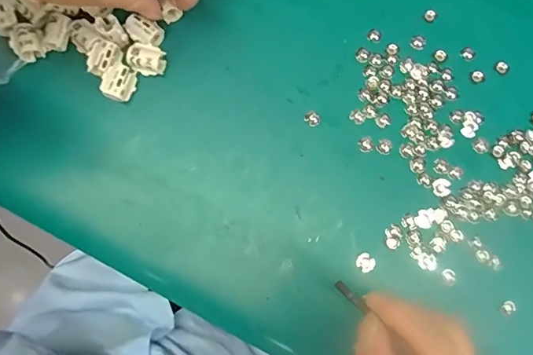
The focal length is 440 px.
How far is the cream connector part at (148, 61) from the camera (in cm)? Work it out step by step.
Opposite edges: (125, 59), (166, 59)
Actual size ≈ 2.7 cm
Size in the image = 166 − 125 = 41 px
Depth = focal length × actual size / size in the image = 440 × 2.7 / 41 = 29.0 cm
